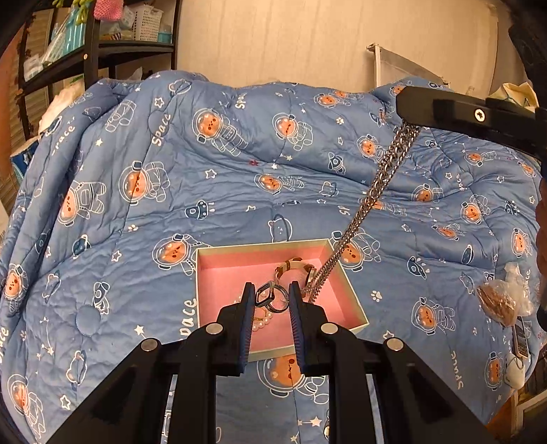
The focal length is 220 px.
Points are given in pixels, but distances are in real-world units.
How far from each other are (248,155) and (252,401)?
1.553 ft

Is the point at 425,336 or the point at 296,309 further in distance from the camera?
the point at 425,336

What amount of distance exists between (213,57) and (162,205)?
1108mm

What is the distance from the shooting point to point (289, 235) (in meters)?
0.367

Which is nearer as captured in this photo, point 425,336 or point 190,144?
point 425,336

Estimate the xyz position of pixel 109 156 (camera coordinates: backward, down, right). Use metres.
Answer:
(-0.286, -0.119, -0.287)

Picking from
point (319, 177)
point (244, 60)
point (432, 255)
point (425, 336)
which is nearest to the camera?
point (425, 336)

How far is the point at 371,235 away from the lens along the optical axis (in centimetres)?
39.0

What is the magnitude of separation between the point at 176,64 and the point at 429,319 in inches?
61.27

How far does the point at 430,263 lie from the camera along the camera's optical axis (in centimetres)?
36.6

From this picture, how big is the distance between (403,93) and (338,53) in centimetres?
133.7

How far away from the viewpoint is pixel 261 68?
3.376ft

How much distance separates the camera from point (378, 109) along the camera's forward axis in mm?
633

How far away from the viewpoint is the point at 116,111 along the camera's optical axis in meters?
0.286

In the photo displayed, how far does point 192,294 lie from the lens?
0.272m

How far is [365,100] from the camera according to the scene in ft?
2.047

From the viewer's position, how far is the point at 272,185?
48.6cm

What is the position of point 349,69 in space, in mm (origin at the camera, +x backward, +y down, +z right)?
(-1022, -935, 461)

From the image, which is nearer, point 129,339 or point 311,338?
point 311,338

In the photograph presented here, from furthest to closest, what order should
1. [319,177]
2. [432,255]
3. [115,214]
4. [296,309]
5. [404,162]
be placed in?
[404,162], [319,177], [432,255], [115,214], [296,309]

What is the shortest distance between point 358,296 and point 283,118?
0.426 m

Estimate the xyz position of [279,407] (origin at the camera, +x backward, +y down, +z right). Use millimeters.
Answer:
(-176, 206, 7)

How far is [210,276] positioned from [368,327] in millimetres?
242
